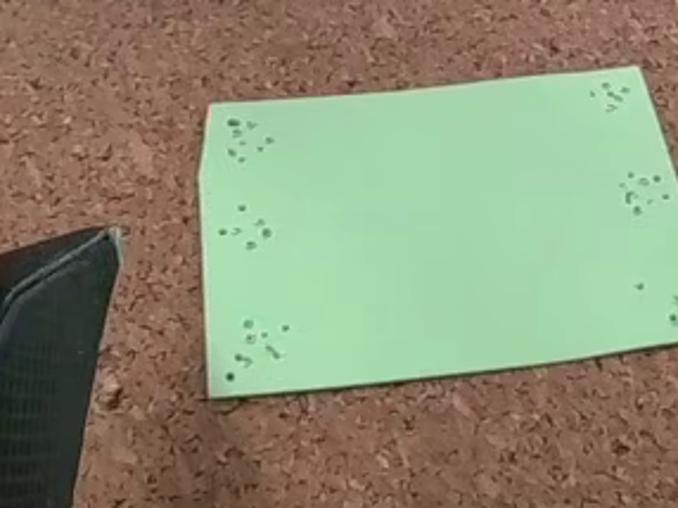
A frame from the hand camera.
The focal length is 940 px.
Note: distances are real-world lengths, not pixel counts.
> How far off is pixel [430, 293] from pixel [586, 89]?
0.048 meters
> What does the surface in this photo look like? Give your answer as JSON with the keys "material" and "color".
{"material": "cork", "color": "brown"}
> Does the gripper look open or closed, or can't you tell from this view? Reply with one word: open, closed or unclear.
unclear
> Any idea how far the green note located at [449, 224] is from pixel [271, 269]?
0.028 meters
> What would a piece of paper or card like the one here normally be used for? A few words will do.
Writing or drawing on
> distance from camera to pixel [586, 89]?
0.155 meters
